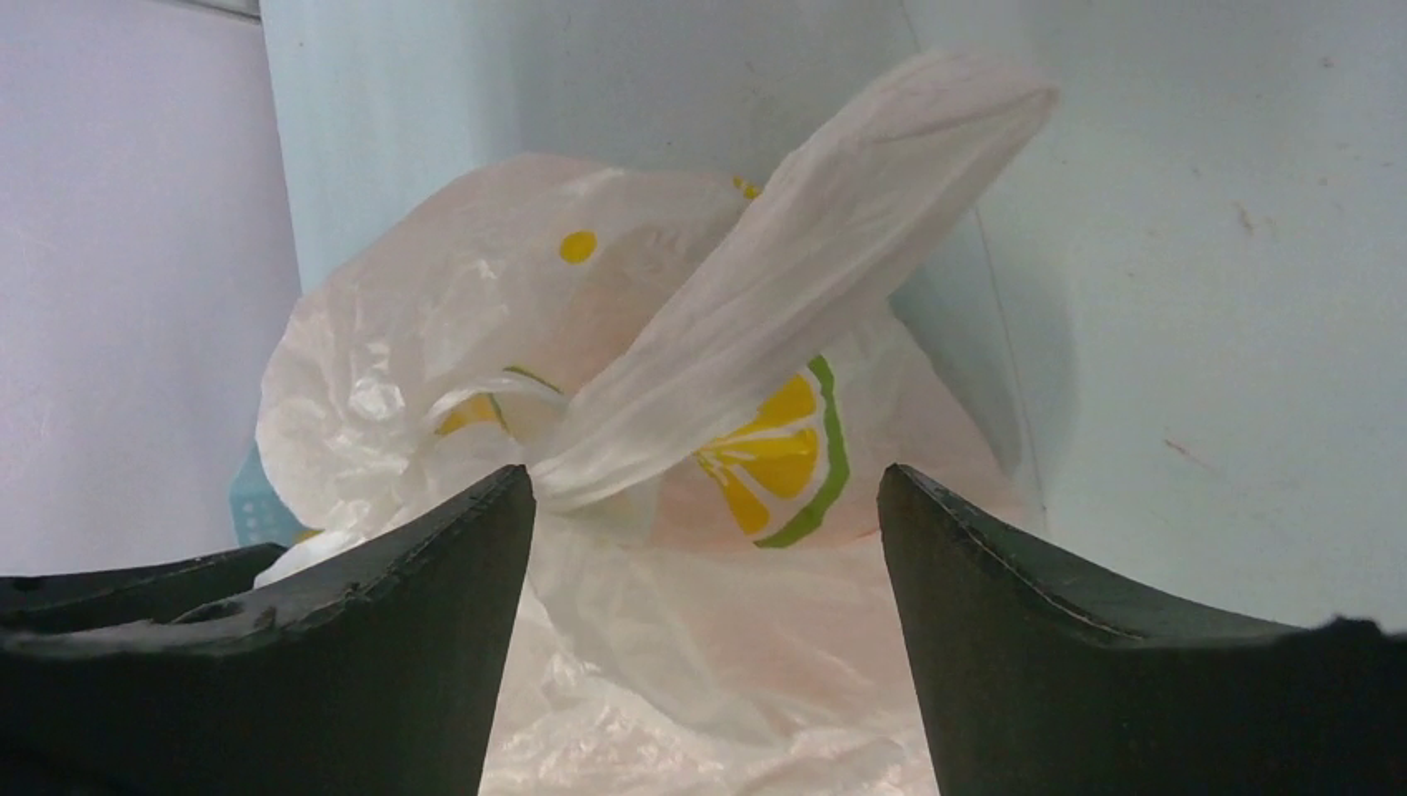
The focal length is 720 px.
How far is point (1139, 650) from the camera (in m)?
0.060
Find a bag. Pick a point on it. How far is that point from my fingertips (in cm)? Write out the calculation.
Where the fingertips would meet: pixel (706, 483), depth ≈ 14.9 cm
Bag: pixel (686, 377), depth ≈ 15.1 cm
Forward = object depth - fingertip depth = 15.1 - 14.9 = 0.2 cm
Right of the fingertips ≈ -0.4 cm
Down from the fingertips ≈ -2.2 cm
Straight-line distance = √(forward² + right² + down²) = √(0.2² + (-0.4)² + (-2.2)²) = 2.2 cm
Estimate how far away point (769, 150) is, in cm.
28.8
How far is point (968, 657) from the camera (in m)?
0.100
